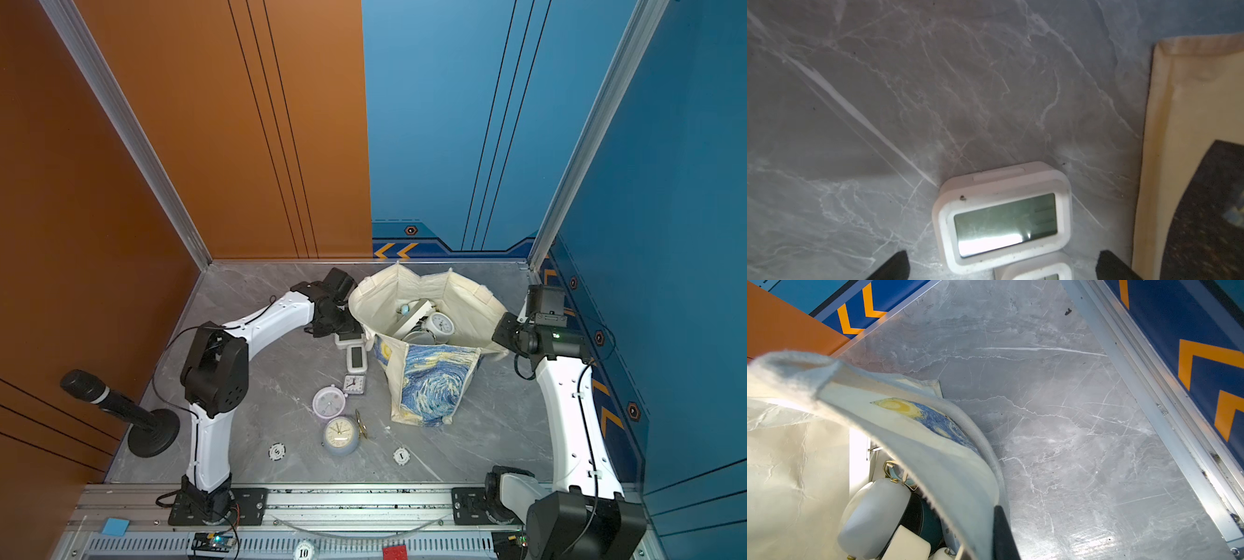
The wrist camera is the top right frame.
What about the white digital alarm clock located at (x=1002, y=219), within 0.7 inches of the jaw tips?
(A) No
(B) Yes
A
